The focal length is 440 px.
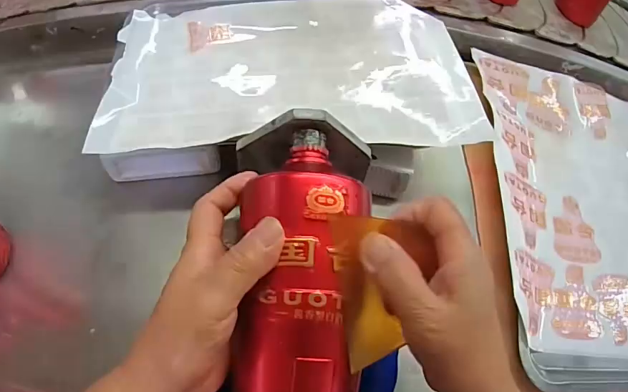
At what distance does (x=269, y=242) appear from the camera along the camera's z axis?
23.3cm

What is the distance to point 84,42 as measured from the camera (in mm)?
497

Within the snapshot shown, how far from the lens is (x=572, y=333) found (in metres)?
0.367

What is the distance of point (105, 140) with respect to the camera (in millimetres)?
335

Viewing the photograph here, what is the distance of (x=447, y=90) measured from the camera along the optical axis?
0.391m

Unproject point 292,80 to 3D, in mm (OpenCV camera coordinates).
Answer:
(-17, -105, 395)

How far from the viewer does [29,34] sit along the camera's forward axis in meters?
0.454

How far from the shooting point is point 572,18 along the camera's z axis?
22.17 inches

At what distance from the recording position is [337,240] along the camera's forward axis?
0.798 ft

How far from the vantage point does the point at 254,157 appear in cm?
32.6
